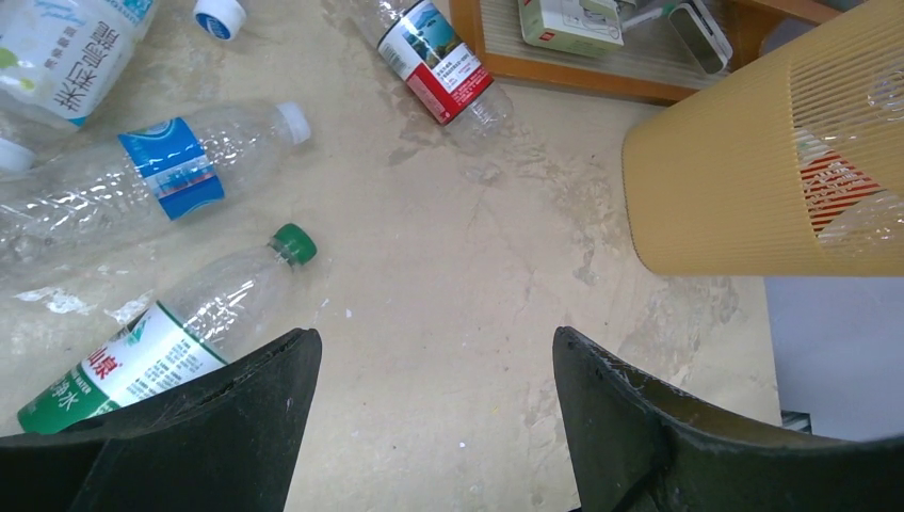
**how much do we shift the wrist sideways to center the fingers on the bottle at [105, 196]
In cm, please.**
Left 23.9 centimeters

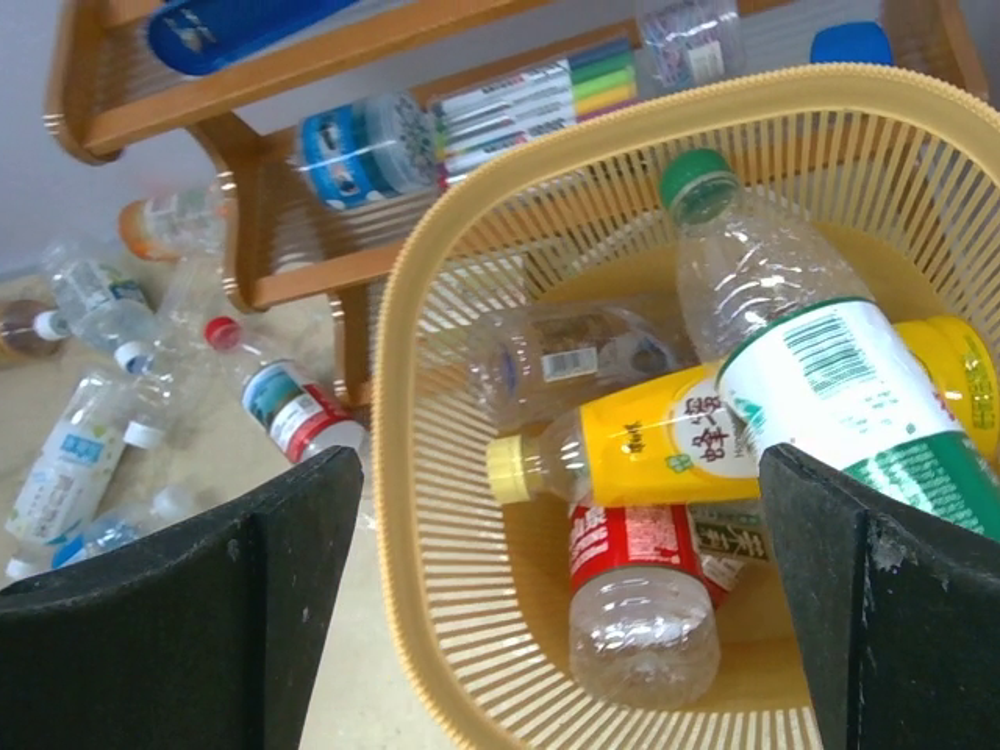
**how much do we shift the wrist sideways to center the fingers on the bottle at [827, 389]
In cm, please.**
Right 8.2 centimeters

